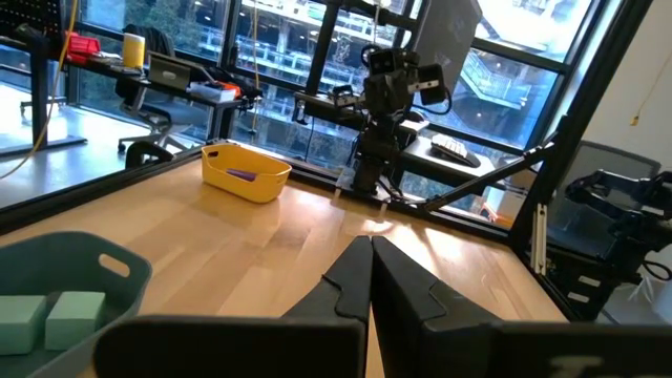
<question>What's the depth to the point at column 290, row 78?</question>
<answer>About 3.43 m</answer>
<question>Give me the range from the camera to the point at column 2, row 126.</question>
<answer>About 2.73 m</answer>
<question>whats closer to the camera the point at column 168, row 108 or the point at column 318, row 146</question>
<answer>The point at column 168, row 108</answer>
